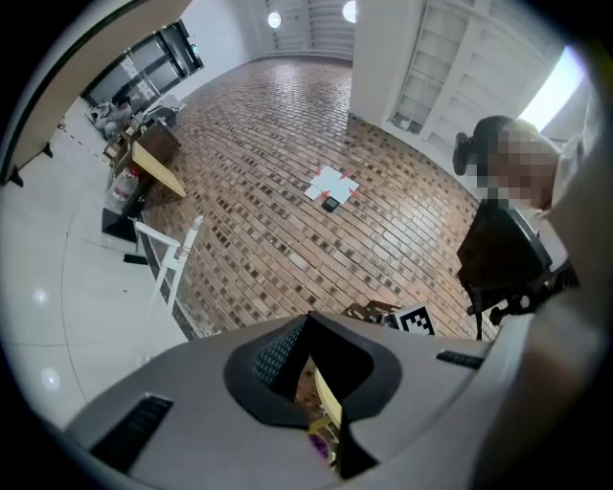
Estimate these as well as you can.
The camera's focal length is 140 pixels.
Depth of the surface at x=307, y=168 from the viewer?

104.9 centimeters.

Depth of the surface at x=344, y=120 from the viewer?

119.9 centimeters.

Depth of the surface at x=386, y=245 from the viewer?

84.7 centimeters.

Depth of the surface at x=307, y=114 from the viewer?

126.9 centimeters.

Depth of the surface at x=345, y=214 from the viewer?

92.3 centimeters.

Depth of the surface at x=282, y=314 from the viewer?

79.6 centimeters.

